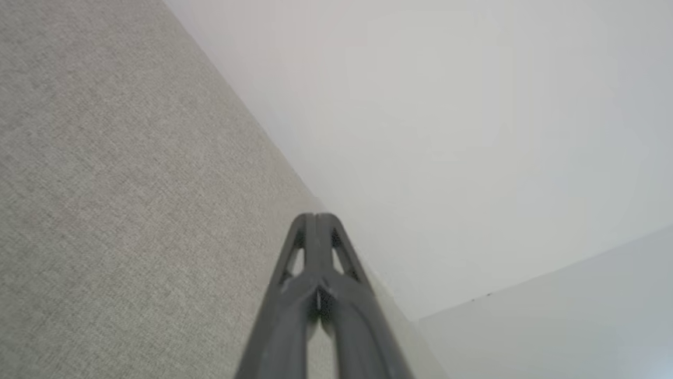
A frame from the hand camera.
- Nearer to camera: point column 5, row 61, or point column 378, row 228?
= point column 5, row 61
- closest to cam between point column 657, row 149 and point column 105, row 191?
= point column 105, row 191
- Give me the depth of point column 19, row 366. (in inches) Digits only.
= 5.7
- Say which is more distant from the camera: point column 550, row 160 or point column 611, row 47.
= point column 550, row 160
- What's the straight distance from point column 5, row 61 over to point column 19, row 366? (in inches) Digits only.
= 6.0
